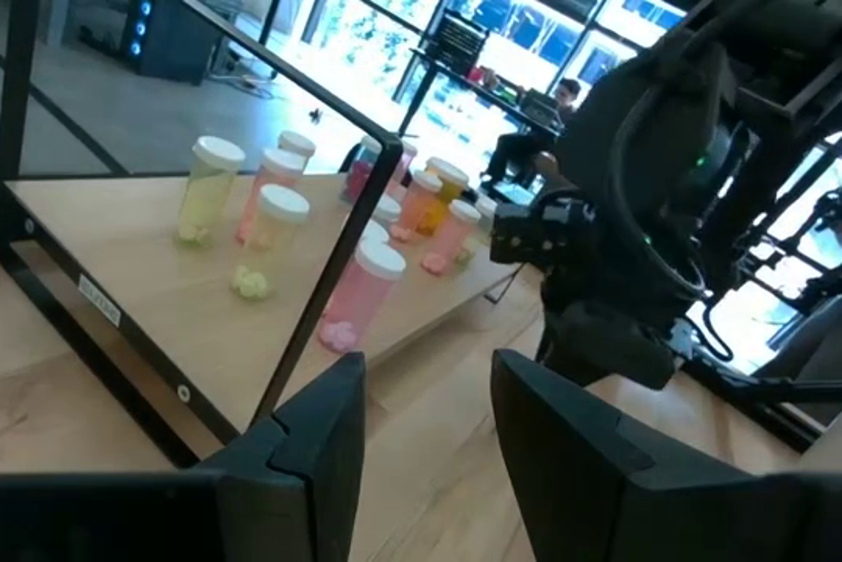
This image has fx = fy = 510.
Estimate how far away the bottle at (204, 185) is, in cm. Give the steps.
Real size ≈ 6.7 cm
Opposite edges: (181, 242), (224, 140)
Apparent size = √((224 − 181)² + (242 − 140)²) = 111 px
Distance from the camera = focal length × real size / apparent size = 510 × 6.7 / 111 = 30.8 cm
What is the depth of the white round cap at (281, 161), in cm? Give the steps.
Real size ≈ 2.3 cm
Opposite edges: (264, 156), (301, 168)
Apparent size = √((301 − 264)² + (168 − 156)²) = 39 px
Distance from the camera = focal length × real size / apparent size = 510 × 2.3 / 39 = 30.1 cm
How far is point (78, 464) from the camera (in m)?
0.217
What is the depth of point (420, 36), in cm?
323.8
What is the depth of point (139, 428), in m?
0.244
